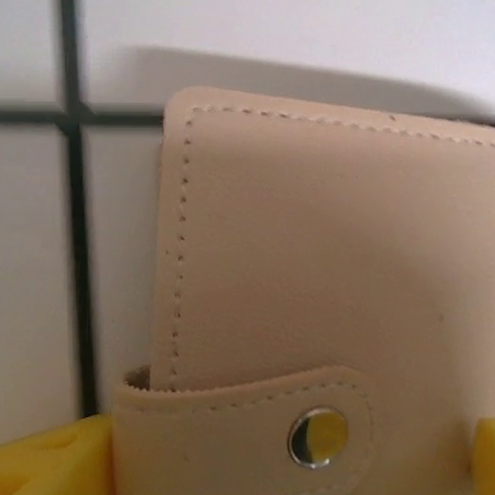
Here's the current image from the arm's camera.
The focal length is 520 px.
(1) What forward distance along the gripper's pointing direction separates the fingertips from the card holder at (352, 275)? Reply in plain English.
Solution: 0.7 centimeters in the pointing direction.
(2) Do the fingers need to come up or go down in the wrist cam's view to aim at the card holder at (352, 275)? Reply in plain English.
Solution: Move the hand up.
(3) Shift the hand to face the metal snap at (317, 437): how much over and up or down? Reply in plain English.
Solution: Move 0.2 centimeters to the right and 0.9 centimeters up to align with the metal snap at (317, 437).
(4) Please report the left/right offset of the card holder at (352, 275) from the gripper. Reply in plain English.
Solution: Around 0.8 centimeters to the right.
